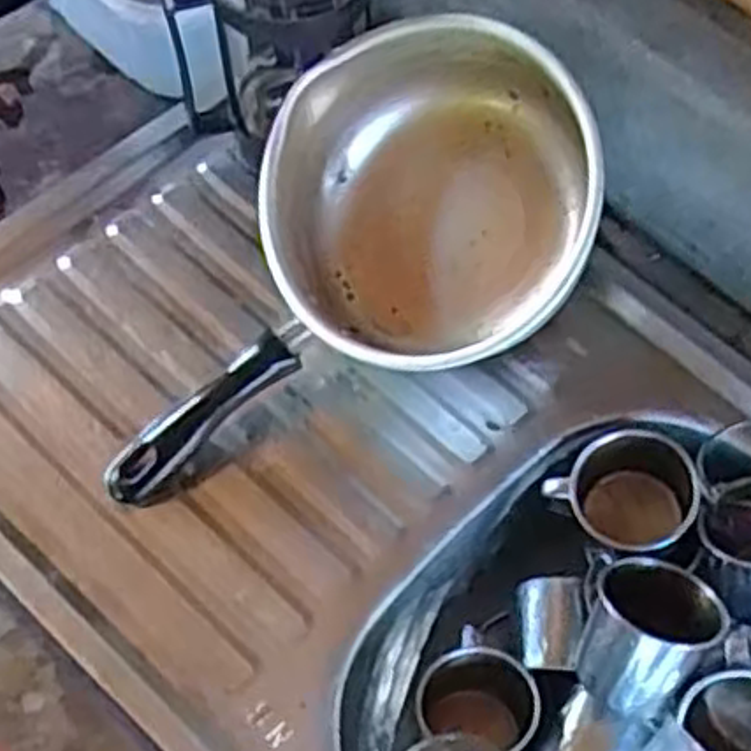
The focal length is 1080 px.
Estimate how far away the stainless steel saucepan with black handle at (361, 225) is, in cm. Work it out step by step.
Edges: (377, 27), (151, 500)
Actual span ~ 30.4 cm
Span in pixels = sqrt((377 - 151)**2 + (500 - 27)**2) = 524 px
Depth = focal length * actual span / span in pixels = 1080 * 30.4 / 524 = 62.7 cm
